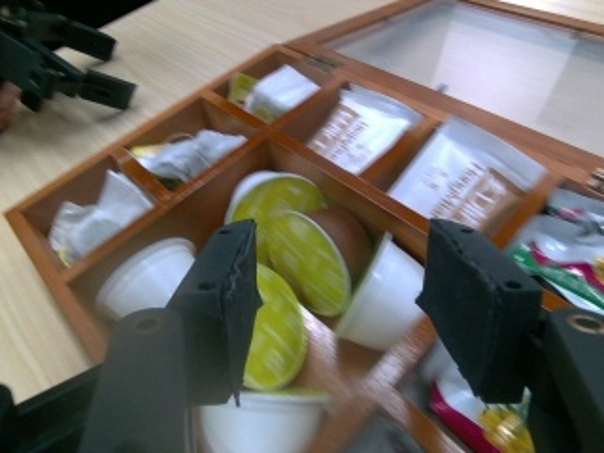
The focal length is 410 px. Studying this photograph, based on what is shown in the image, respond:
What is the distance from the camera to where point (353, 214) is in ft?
0.647

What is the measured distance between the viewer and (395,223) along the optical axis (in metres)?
0.178

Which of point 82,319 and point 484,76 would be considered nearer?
point 82,319

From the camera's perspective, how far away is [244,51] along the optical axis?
0.382m

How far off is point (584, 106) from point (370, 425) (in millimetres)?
251

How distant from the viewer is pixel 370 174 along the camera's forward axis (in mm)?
192

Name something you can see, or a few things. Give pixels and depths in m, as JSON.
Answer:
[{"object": "yellow-lidded cups", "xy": [301, 250], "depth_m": 0.188}]

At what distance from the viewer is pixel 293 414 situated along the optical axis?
0.136m

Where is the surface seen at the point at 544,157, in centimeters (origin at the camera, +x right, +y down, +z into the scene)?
(10.9, -3.1, 18.1)

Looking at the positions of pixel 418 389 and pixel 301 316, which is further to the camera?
pixel 301 316

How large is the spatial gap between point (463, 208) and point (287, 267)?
0.283 ft

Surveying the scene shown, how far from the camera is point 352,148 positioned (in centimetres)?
22.6

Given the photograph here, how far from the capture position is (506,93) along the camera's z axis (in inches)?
11.02

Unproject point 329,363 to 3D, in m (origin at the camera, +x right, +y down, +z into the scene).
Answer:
(0.012, 0.060, 0.180)

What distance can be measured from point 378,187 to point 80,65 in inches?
14.21

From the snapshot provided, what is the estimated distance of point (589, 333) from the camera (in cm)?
6.3

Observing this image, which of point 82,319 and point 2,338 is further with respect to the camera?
point 2,338

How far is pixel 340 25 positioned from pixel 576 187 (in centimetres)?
21.4
